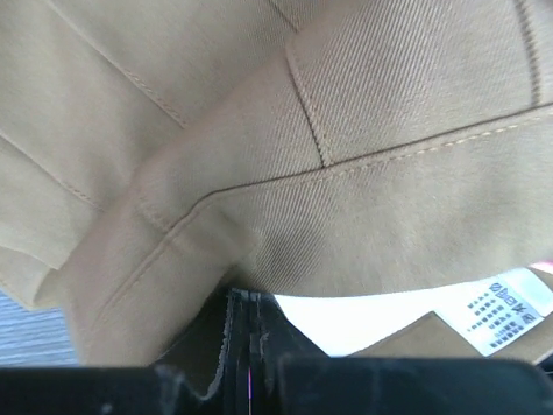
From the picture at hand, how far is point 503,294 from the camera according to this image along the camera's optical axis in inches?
7.63

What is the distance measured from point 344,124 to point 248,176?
0.96 inches

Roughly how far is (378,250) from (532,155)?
0.136 feet

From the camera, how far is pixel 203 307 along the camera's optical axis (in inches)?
4.62

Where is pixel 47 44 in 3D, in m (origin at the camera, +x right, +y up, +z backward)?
(-0.073, 0.052, -0.145)

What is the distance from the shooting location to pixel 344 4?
4.08 inches

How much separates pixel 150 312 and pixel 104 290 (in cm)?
1.5

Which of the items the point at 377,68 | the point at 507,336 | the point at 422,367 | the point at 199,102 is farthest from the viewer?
the point at 507,336

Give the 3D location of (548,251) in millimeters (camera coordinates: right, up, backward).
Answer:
(73, -12, -123)

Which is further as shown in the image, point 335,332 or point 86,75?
point 335,332

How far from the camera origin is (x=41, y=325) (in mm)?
218

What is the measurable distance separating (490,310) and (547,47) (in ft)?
0.400

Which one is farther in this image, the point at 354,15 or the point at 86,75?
the point at 86,75

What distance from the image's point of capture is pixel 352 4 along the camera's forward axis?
102 mm

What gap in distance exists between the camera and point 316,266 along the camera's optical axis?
0.119m

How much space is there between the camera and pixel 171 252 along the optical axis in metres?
0.113

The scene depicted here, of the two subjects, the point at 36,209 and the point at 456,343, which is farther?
the point at 456,343

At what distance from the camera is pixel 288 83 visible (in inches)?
4.07

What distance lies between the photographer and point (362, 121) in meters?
0.102

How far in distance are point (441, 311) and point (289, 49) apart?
0.141 m

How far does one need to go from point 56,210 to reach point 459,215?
13.0 centimetres

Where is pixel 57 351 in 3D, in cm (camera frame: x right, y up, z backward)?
(-11.2, -7.3, -22.3)

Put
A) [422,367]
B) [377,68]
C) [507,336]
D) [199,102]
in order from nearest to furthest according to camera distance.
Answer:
[422,367]
[377,68]
[199,102]
[507,336]
